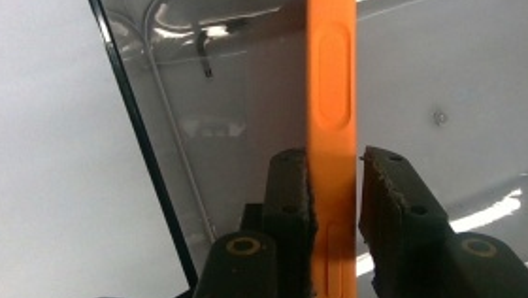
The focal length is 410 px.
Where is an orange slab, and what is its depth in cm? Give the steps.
Position in the image: (334, 72)
Opposite edges: (308, 156), (355, 156)
Apparent size = 355 - 308 = 47 px
True size: about 1.0 cm
Distance = focal length * true size / apparent size = 410 * 1.0 / 47 = 8.7 cm
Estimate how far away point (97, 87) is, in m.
0.15
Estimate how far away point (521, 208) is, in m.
0.20
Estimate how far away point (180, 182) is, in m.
0.16
